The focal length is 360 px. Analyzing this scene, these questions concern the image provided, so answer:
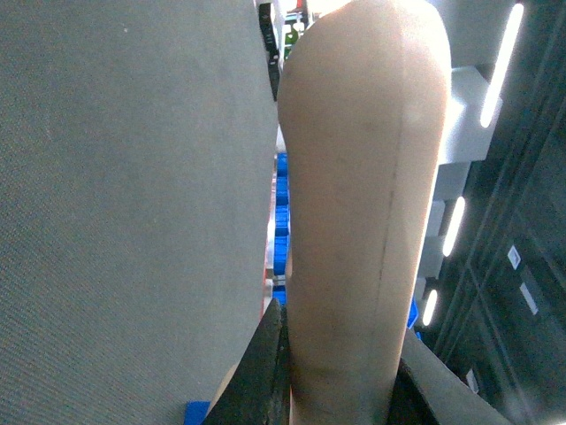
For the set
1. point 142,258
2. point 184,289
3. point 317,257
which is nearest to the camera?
point 317,257

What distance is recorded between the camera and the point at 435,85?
5.4 cm

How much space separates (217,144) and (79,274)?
38.2cm

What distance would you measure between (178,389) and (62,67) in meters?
0.32

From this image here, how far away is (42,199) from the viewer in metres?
0.21

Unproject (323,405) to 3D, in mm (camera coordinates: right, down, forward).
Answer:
(7, 40, 76)

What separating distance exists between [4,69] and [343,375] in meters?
0.23

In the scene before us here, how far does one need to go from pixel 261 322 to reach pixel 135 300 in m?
0.25

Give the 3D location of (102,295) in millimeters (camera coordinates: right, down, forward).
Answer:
(-138, 55, 256)

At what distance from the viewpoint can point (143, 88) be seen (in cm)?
33.9

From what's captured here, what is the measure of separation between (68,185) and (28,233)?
44 millimetres

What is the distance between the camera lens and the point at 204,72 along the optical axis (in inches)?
21.21

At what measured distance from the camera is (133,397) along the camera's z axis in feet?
0.95

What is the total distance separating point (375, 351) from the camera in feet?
0.22

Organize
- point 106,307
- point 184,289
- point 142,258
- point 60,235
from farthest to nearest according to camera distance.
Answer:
1. point 184,289
2. point 142,258
3. point 106,307
4. point 60,235

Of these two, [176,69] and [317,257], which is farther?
[176,69]

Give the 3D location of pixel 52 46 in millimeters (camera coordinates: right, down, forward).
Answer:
(-151, -109, 223)

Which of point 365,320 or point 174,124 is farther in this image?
point 174,124

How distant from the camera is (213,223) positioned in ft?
1.74

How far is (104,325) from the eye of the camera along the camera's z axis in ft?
0.85

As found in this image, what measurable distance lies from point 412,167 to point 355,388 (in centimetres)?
4.5

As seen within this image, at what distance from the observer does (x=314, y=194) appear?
62 millimetres

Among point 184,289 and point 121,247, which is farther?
point 184,289
